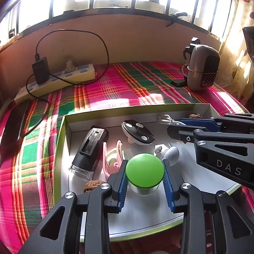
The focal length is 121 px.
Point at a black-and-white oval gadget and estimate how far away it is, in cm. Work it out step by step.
Position in the image: (138, 132)
Opposite edges: (122, 122), (149, 144)
Apparent span = √((149 − 122)² + (144 − 122)²) = 35 px
Real span ≈ 4.5 cm
Depth = focal length × real span ÷ apparent span = 121 × 4.5 ÷ 35 = 15.6 cm
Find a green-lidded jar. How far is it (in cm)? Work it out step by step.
Position in the image: (145, 170)
Opposite edges: (125, 172), (164, 169)
Apparent span = √((164 − 125)² + (172 − 169)²) = 39 px
Real span ≈ 3.3 cm
Depth = focal length × real span ÷ apparent span = 121 × 3.3 ÷ 39 = 10.2 cm
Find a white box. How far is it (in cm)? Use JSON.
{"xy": [67, 124], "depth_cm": 14.3}
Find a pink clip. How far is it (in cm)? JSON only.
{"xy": [113, 158], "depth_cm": 12.9}
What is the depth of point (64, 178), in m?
0.104
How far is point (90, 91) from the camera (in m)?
0.239
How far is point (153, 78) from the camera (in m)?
0.320
